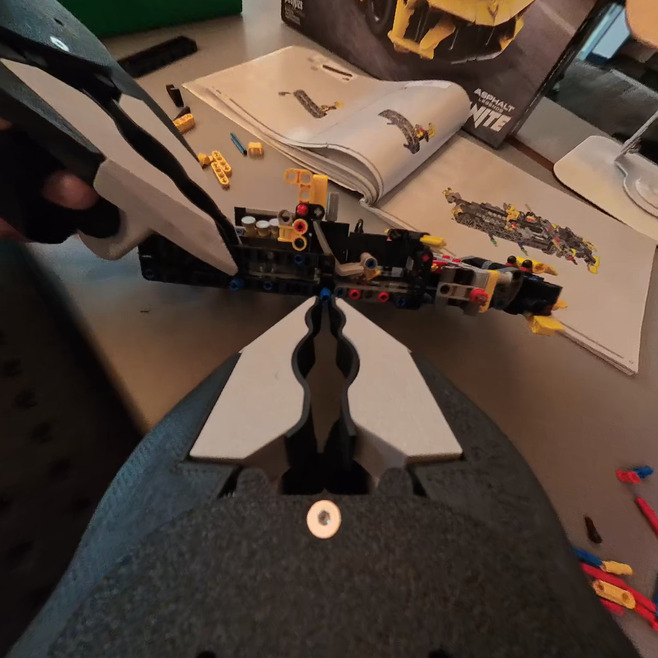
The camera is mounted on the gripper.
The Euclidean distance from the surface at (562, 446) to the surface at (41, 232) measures 32.9 cm.
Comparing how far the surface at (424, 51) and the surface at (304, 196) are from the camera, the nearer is the surface at (304, 196).
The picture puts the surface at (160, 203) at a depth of 11.9 cm.
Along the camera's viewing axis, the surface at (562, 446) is 19.0 cm out.
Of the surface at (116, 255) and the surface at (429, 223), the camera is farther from the surface at (429, 223).
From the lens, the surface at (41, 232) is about 13.2 cm away.
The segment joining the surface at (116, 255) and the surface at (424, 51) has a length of 41.6 cm.
